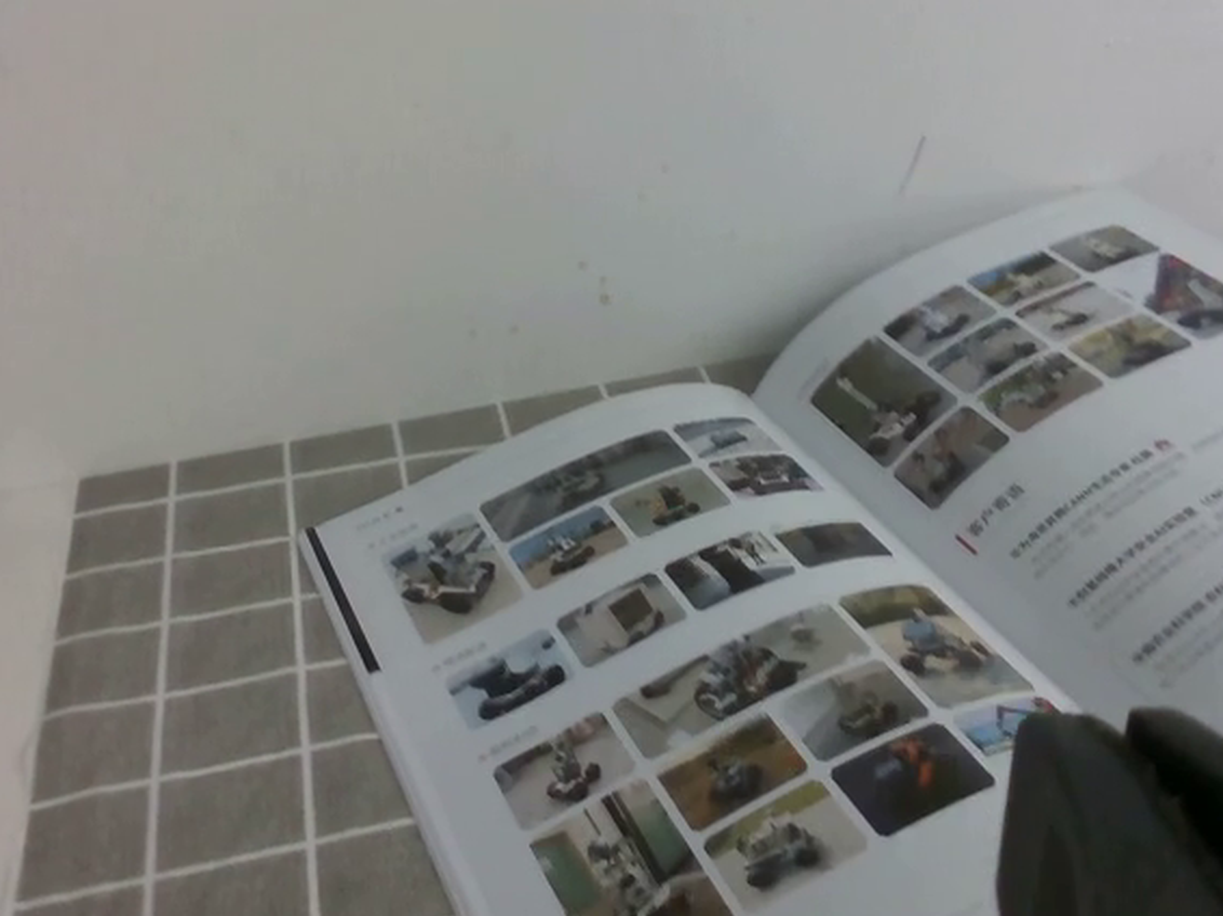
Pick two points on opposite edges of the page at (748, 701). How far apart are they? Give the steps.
True span: about 21.0 cm
Opposite edges: (431, 841), (967, 605)
Span in pixels = sqrt((967 - 431)^2 + (841 - 605)^2) = 586 px
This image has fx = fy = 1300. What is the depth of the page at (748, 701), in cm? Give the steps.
Distance = focal length * true span / span in pixels = 1300 * 21.0 / 586 = 46.6 cm
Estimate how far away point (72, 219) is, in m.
0.492
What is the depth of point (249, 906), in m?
0.395
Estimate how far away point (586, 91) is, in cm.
51.5
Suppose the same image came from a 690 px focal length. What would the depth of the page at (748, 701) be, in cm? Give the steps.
Distance = focal length * true span / span in pixels = 690 * 21.0 / 586 = 24.7 cm
